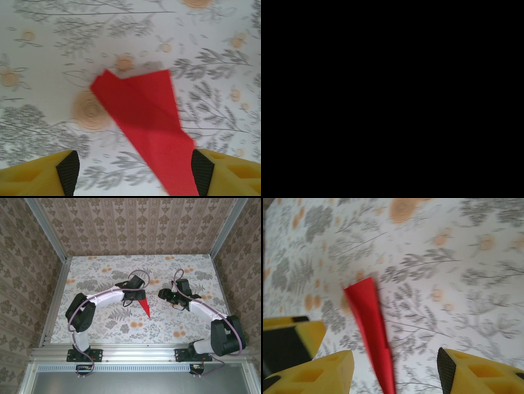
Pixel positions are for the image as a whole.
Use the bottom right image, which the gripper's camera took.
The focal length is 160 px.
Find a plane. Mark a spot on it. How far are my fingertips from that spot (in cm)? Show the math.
Where the fingertips would meet: pixel (396, 356), depth ≈ 9.3 cm
Plane: pixel (371, 328), depth ≈ 23.0 cm
Ahead = object depth - fingertip depth = 23.0 - 9.3 = 13.7 cm
Right of the fingertips ≈ -3.5 cm
Down from the fingertips ≈ 1.2 cm
Total distance = √(ahead² + right² + down²) = √(13.7² + (-3.5)² + 1.2²) = 14.2 cm
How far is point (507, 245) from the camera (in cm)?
14.0
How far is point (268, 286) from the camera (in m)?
0.552
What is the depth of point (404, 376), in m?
0.200
